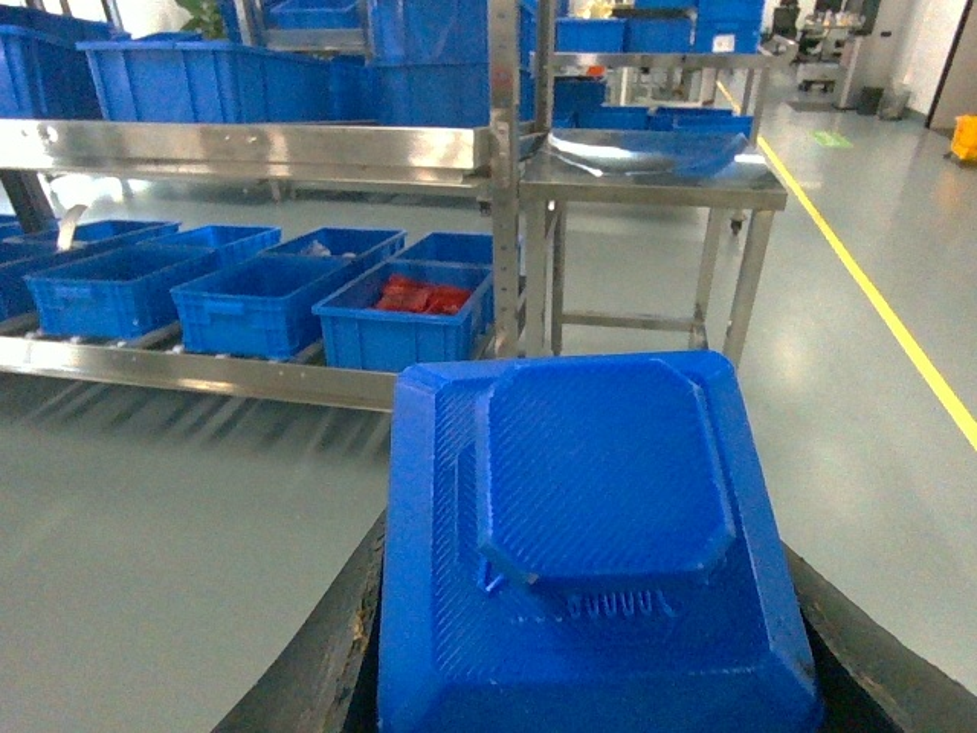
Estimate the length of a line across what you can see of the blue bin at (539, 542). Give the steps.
Physical size ~ 4.5 cm
Endpoints: (386, 542), (779, 542)
Size in pixels = 779 - 386 = 393 px
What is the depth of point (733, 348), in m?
1.43
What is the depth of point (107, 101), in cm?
129.7
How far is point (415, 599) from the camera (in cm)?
6.7
